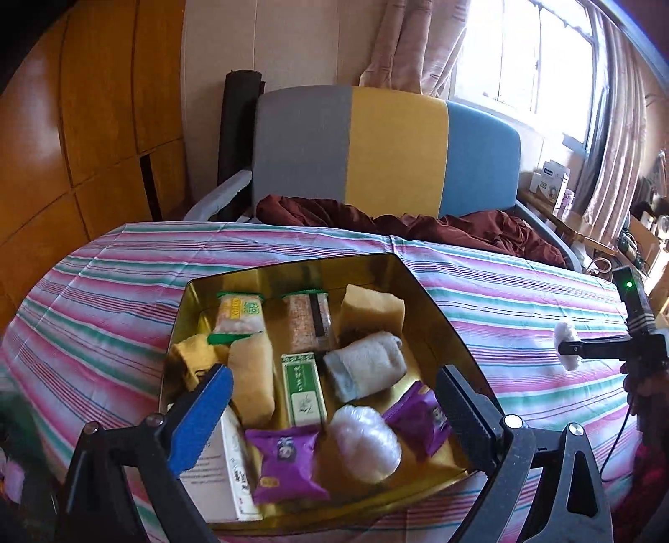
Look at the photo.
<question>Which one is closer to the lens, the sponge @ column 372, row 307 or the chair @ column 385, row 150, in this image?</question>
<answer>The sponge</answer>
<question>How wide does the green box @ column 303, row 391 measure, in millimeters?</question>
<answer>Approximately 30 millimeters</answer>
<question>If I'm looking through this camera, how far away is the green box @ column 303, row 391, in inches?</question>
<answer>Approximately 7.9 inches</answer>
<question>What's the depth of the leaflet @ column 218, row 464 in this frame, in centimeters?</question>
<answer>Approximately 12.9 centimeters</answer>
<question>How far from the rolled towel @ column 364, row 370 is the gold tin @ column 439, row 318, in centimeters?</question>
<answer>Approximately 10.3 centimeters</answer>
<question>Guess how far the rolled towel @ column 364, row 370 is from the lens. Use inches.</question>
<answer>Approximately 8.3 inches</answer>
